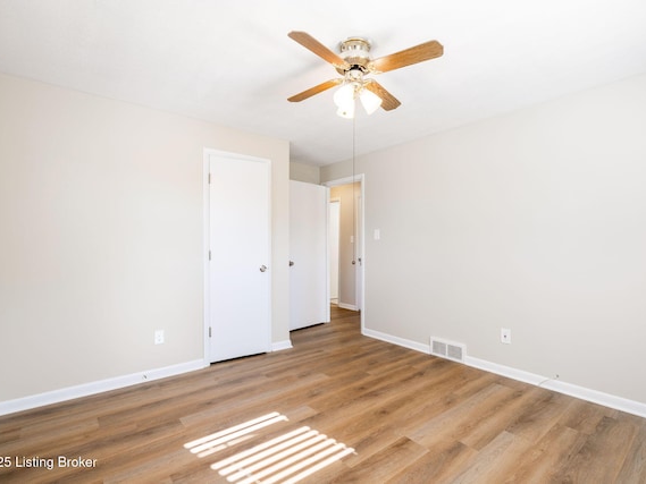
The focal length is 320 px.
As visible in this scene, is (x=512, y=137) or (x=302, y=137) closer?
(x=512, y=137)

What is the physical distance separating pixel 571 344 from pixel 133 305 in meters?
3.66

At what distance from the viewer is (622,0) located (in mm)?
1549

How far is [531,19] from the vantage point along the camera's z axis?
170 cm

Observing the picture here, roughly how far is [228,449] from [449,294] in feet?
8.09

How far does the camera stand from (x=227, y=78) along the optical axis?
2380 mm

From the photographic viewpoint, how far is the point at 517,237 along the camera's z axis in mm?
2863

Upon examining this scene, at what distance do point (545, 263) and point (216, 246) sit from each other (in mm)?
3028

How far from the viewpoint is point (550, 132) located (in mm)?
2641

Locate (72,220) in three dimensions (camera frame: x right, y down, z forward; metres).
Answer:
(-1.96, -0.17, 2.61)

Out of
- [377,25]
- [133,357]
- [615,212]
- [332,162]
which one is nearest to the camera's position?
[377,25]

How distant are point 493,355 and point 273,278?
240 cm

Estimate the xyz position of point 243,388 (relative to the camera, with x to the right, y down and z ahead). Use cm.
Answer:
(-66, 123, 275)

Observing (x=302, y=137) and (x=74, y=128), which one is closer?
(x=74, y=128)

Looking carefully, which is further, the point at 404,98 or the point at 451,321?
the point at 451,321

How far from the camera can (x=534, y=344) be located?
2.75m

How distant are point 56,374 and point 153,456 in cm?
127

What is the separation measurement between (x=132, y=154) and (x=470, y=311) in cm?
345

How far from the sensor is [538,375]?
271 centimetres

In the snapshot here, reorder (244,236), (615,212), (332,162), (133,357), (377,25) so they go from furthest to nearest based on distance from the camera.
(332,162) → (244,236) → (133,357) → (615,212) → (377,25)

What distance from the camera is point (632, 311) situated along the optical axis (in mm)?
2263

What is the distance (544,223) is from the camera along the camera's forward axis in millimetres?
2690

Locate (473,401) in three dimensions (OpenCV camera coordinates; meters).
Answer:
(1.16, 1.23, 2.46)
